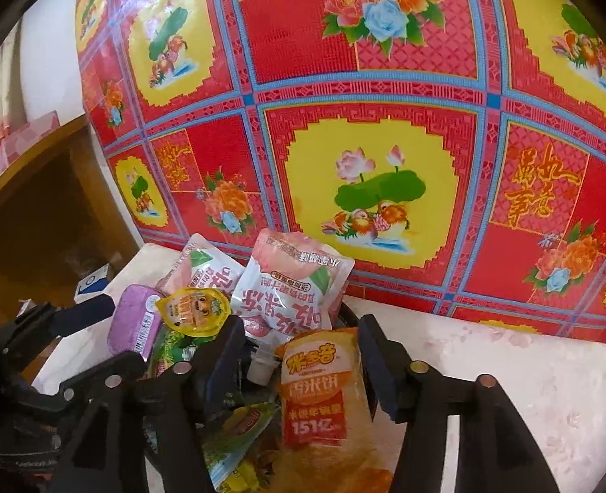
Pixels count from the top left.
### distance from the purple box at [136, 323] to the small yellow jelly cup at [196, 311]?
The distance of the purple box at [136, 323] from the small yellow jelly cup at [196, 311] is about 48mm.

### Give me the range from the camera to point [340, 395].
In this image, the depth of point [340, 395] is roughly 95mm.

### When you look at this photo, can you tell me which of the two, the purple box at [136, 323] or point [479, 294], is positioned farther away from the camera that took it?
Depth comparison of the purple box at [136, 323] and point [479, 294]: the farther is point [479, 294].

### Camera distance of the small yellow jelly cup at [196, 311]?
The distance between the lens and the small yellow jelly cup at [196, 311] is 140mm.

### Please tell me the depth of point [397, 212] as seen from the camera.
Along the camera's viewing axis, point [397, 212] is 151mm out.

